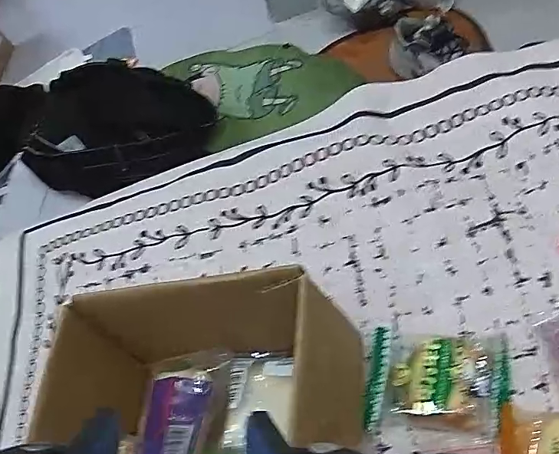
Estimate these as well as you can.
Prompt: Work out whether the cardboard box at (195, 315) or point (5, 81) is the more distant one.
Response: point (5, 81)

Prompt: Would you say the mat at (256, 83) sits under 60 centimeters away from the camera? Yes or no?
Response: no

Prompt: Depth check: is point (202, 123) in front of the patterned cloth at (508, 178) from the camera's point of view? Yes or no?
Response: no

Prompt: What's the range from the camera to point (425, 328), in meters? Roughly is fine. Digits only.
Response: 0.34

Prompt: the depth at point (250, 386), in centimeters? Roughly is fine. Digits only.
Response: 32

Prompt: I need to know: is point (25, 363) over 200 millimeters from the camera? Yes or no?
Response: yes

